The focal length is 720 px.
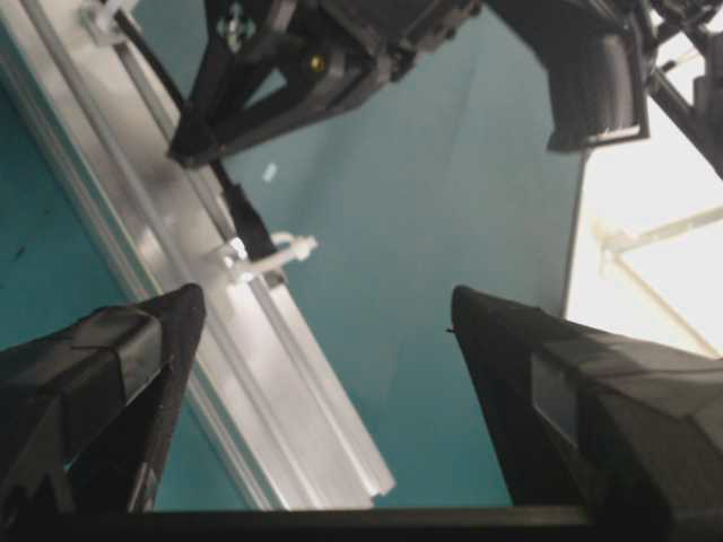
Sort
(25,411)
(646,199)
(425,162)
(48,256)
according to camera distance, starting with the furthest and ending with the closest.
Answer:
(646,199) → (425,162) → (48,256) → (25,411)

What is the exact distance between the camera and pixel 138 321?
0.400ft

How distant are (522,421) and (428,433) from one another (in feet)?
0.977

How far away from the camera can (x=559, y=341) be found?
0.111 m

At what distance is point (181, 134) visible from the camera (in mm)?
293

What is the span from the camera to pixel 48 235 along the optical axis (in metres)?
0.305

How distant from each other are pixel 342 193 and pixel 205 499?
19.2 cm

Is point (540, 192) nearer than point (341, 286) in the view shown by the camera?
No

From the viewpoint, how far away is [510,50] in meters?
0.605

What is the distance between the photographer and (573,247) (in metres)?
0.582

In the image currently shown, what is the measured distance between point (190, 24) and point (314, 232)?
5.14 inches

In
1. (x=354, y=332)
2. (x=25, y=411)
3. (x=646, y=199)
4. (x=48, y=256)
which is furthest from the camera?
(x=646, y=199)

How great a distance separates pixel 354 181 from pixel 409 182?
0.049 m

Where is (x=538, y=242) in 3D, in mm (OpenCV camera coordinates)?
(146, -18, 549)

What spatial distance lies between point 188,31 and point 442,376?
24.7 cm

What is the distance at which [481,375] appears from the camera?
0.147 metres

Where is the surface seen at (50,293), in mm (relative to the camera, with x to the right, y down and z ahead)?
(-123, 11, 298)

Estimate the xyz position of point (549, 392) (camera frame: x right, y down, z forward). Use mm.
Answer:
(29, 18, 104)

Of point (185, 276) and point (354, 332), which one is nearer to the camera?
point (185, 276)

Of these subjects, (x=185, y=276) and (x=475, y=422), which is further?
(x=475, y=422)

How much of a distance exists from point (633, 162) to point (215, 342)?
535 millimetres

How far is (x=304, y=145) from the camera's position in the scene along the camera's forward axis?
1.369 ft

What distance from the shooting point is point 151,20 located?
0.371 metres
